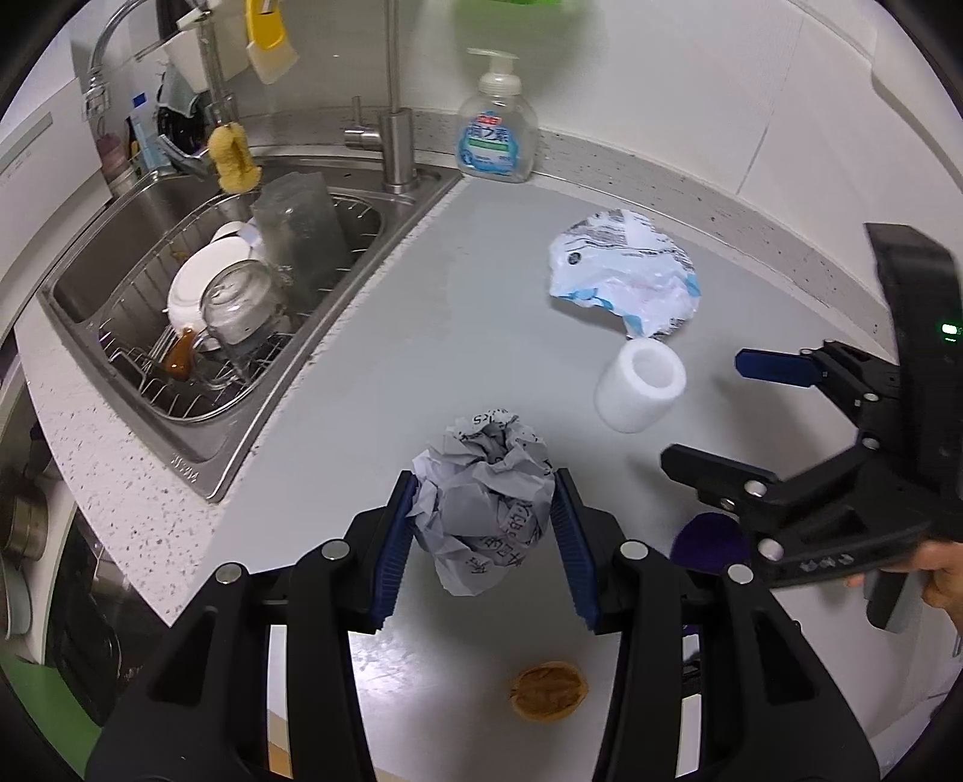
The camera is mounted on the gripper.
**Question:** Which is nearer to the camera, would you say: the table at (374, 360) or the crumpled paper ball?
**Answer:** crumpled paper ball

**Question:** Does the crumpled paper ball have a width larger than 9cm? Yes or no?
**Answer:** no

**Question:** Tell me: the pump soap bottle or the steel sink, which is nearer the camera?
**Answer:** steel sink

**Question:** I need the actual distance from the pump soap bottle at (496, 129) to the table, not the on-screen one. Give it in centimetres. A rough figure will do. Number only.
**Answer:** 27

